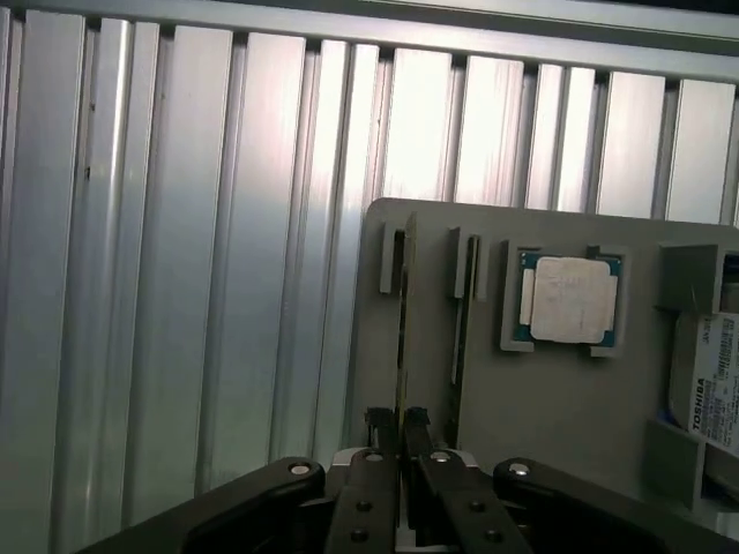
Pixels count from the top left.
Q1. Guess how far the point at (535,472) is from the lens.
[A] 9.9 centimeters
[B] 4.8 centimeters
A1. A

Q2. Report the depth value at the point at (319,251).
[A] 51.2 centimeters
[B] 106.0 centimeters
[C] 24.7 centimeters
[D] 11.9 centimeters
A2. C

Q3. Let me know the depth of the point at (681,67).
[A] 52.4 centimeters
[B] 24.9 centimeters
[C] 36.1 centimeters
[D] 76.1 centimeters
A3. B

